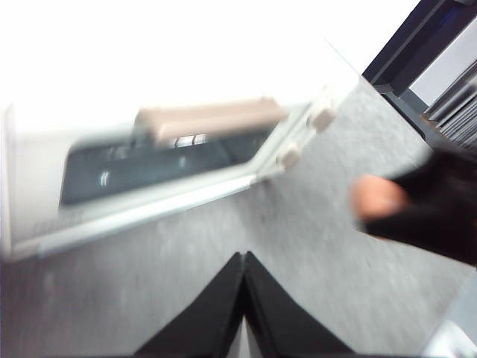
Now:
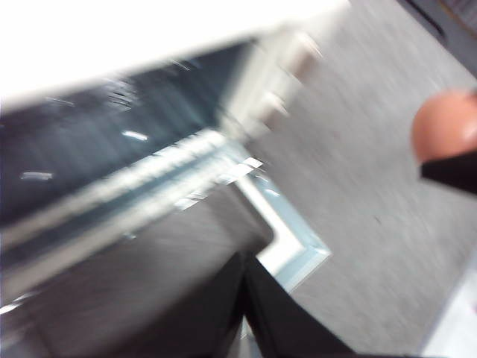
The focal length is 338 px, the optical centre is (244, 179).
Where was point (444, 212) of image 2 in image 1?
[426, 269]
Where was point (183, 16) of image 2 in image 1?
[255, 68]
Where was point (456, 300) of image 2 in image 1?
[436, 344]
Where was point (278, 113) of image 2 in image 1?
[296, 157]
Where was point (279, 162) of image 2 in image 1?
[289, 203]
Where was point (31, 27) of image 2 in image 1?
[170, 57]
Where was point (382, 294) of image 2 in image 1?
[372, 326]
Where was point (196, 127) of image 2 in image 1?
[226, 163]
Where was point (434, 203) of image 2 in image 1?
[417, 259]
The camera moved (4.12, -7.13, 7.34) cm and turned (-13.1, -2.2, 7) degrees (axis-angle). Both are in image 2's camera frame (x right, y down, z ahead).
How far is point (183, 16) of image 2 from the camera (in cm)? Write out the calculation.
Match in image 1: (255, 68)
Lens distortion: small
With the camera's turn undone = (255, 68) rotated by (13.1, 2.2, -7) degrees = (250, -28)
Disparity in x = 250 - 183 = 67 px
Pixels from centre = 250 - 244 = 6 px
Depth = (focal length * move right - pixels from centre * move ahead) / disparity = (338 * 4.12 - 6 * 7.34) / 67 = (1392.56 - 44.04) / 67 = 1348.52 / 67 = 20.1 cm
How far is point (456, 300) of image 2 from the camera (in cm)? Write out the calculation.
Match in image 1: (436, 344)
Lens distortion: small
With the camera's turn undone = (436, 344) rotated by (13.1, 2.2, -7) degrees = (452, 236)
Disparity in y = 236 - 300 = -64 px
Pixels from centre = 236 - 179 = 57 px
Depth = (focal length * move down - pixels from centre * move ahead) / disparity = (338 * (-7.13) - 57 * 7.34) / (-64) = (-2409.94 - 418.38) / (-64) = -2828.32 / (-64) = 44.2 cm
